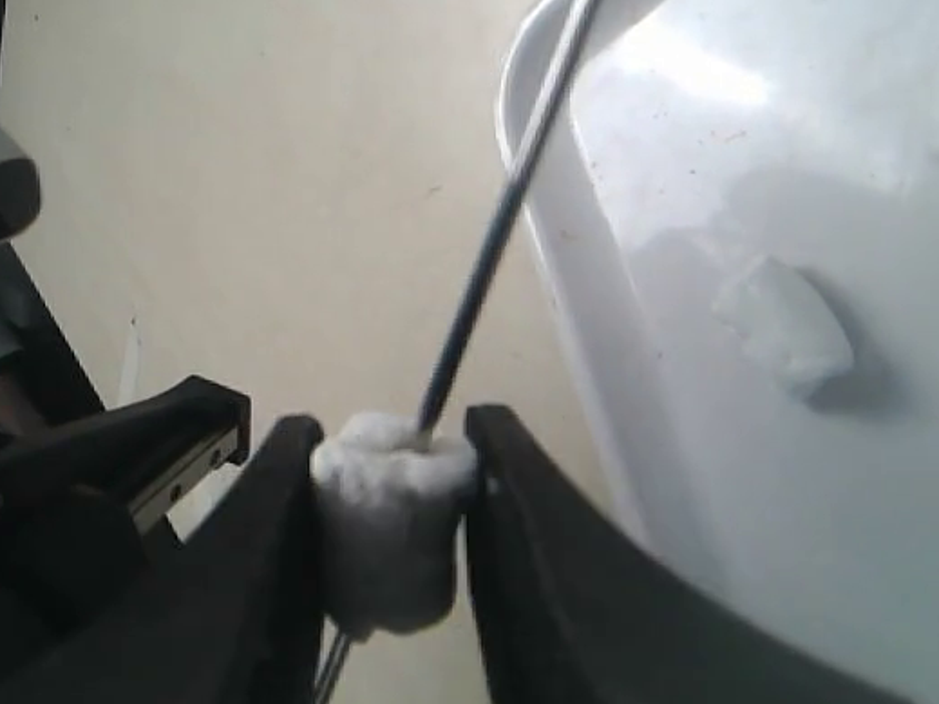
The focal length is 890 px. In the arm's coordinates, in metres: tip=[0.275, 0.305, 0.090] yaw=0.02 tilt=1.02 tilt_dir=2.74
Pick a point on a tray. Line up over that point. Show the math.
Tray: at (824, 113)
Going straight down, the gripper lands at: (810, 415)
Offset right in the image ≈ 0.002 m
Offset up in the image ≈ 0.060 m
Image right, in the arm's axes = (cos(yaw), sin(yaw)) = (cos(0.02), sin(0.02)) = (1.000, 0.020)
Image up, in the arm's axes = (-sin(yaw), cos(yaw)) = (-0.020, 1.000)
Move = offset right × image right + offset up × image up = 0.002 × (1.000, 0.020) + 0.060 × (-0.020, 1.000) = (0.001, 0.060) m
New position = tip + move = (0.275, 0.305) + (0.001, 0.060) = (0.276, 0.365) m
Length of the move = √(0.001² + 0.060²) = 0.060 m
Lined up before moving (within 0.02 m)? 0.060 ≥ 0.02, so no
